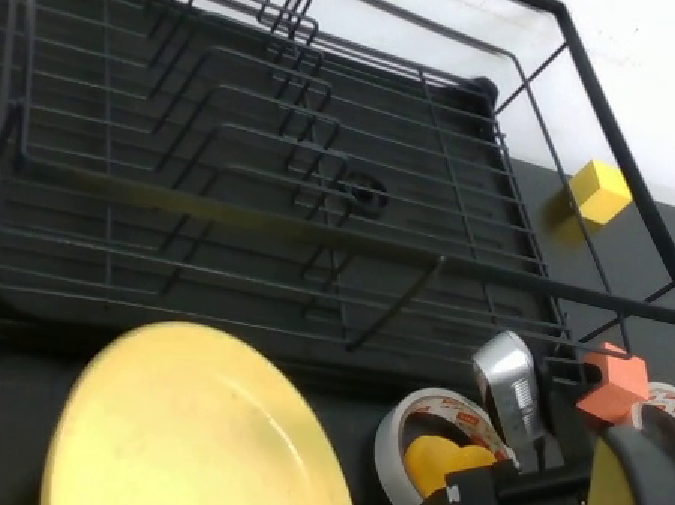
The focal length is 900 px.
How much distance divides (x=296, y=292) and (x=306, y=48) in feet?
0.80

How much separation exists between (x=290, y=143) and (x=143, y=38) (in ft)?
0.43

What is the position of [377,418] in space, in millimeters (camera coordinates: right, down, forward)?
(25, 104, 565)

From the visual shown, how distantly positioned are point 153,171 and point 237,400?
0.607ft

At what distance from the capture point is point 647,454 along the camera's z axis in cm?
10.2

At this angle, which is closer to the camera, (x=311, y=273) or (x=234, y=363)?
(x=234, y=363)

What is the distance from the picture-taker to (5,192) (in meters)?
0.52

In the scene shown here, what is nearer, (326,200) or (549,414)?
(549,414)

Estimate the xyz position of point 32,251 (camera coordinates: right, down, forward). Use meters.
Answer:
(-0.170, -0.001, 0.501)

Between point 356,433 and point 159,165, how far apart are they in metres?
0.22

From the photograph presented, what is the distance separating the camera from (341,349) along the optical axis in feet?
1.88

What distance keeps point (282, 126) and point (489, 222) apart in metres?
0.19

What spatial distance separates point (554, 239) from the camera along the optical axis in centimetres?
79.6

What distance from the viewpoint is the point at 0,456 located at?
43.2 cm

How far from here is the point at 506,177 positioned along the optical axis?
80.9cm

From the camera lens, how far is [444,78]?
0.83m

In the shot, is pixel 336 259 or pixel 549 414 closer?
pixel 549 414

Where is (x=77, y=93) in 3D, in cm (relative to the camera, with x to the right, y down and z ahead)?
(-17.2, -10.6, 60.0)

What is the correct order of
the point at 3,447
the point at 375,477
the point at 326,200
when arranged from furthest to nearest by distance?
the point at 326,200 → the point at 375,477 → the point at 3,447

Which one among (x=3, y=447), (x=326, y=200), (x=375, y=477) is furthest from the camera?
(x=326, y=200)

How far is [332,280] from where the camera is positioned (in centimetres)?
60.7

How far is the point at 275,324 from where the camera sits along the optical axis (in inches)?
22.14

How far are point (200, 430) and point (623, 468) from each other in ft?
1.25
